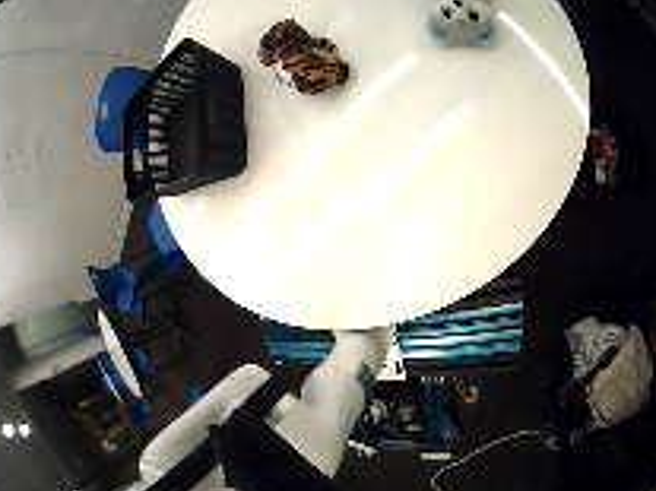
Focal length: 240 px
Input: How far from the camera would you say the round white table at (407, 182) is, in inches?
Output: 13.4 inches.
Input: Which is nearer to the camera, would you say: the black container at (198, 118) or the blue chair at (125, 112)?
Output: The black container.
Input: Report the depth value at the brown toy at (302, 52). I need it in inches.
Output: 11.8 inches.
Input: Which lies at the greater depth: point (296, 350) or point (334, 302)?
Output: Point (296, 350).
Input: Can you tell how far point (350, 413) is from the camera, in inches?
Output: 10.3 inches.
Input: How much farther from the camera is point (150, 267) than point (419, 346), in inches?
Output: 17.3 inches.
